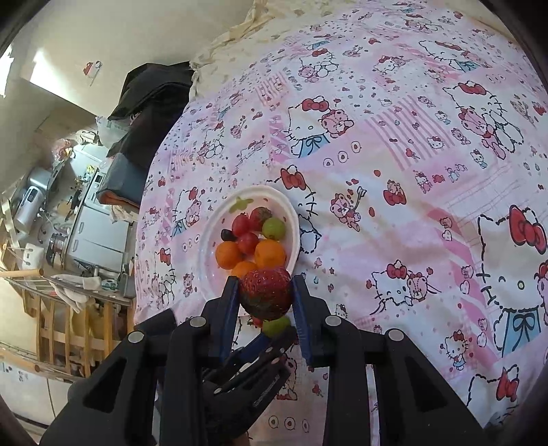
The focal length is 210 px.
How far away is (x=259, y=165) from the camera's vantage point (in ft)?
1.133

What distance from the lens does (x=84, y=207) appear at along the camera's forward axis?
76.05 inches

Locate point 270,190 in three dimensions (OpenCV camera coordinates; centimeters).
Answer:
(0.7, -5.5, 30.6)

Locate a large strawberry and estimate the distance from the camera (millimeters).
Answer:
(266, 295), 108 millimeters

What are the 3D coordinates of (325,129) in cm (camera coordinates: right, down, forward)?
(8.9, -14.6, 28.1)

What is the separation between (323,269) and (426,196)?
13.9cm

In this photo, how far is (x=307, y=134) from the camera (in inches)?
11.97

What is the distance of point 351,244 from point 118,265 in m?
2.715

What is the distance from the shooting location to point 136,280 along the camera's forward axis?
1.577 ft

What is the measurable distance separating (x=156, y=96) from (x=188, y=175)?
795 millimetres

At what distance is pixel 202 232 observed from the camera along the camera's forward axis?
1.204 feet

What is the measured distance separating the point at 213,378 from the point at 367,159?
0.291 meters

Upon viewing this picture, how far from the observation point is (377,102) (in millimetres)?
230

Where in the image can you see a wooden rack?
(51, 319)

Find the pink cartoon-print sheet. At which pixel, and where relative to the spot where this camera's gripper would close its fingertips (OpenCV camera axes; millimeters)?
[393, 206], offset (133, -59, 62)

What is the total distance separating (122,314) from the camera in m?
1.639

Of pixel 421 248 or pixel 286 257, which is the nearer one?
pixel 421 248

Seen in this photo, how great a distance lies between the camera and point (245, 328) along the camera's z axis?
0.894 feet

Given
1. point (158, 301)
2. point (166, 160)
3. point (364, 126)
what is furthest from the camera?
point (166, 160)

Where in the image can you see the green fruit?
(275,326)

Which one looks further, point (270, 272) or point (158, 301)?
point (158, 301)
